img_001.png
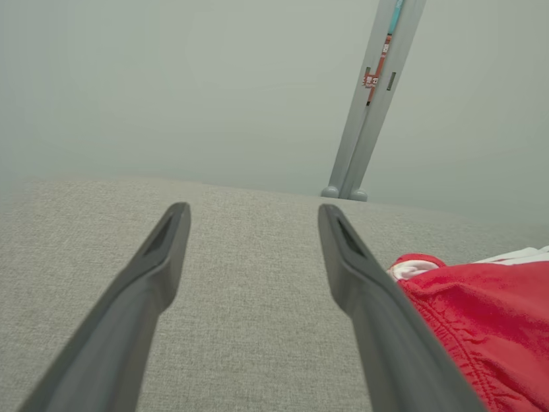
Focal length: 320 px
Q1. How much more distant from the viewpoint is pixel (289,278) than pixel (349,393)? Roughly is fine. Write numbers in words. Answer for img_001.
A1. seven centimetres

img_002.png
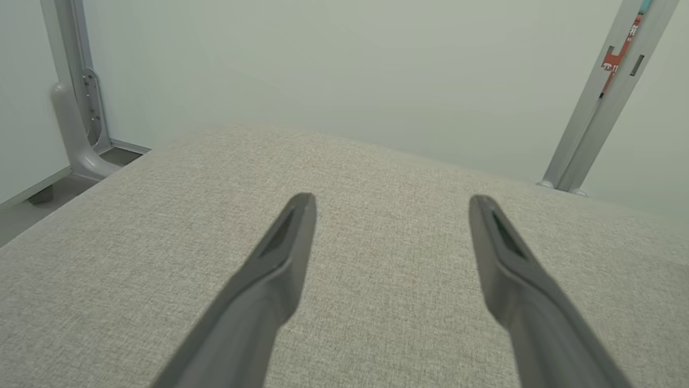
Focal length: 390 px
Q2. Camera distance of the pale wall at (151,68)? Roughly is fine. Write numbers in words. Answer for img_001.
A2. sixty centimetres

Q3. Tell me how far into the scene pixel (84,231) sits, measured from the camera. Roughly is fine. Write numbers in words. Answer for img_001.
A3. twenty-nine centimetres

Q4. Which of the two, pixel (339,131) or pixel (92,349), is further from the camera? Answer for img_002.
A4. pixel (339,131)

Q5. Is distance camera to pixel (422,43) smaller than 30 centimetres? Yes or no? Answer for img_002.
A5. no

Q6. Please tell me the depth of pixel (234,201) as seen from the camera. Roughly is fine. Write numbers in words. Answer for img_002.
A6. thirty-three centimetres

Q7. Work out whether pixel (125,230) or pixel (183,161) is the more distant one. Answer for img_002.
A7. pixel (183,161)

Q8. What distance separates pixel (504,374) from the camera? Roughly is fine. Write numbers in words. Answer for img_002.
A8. twenty-one centimetres

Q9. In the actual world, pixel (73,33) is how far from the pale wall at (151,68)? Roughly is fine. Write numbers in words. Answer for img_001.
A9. sixteen centimetres

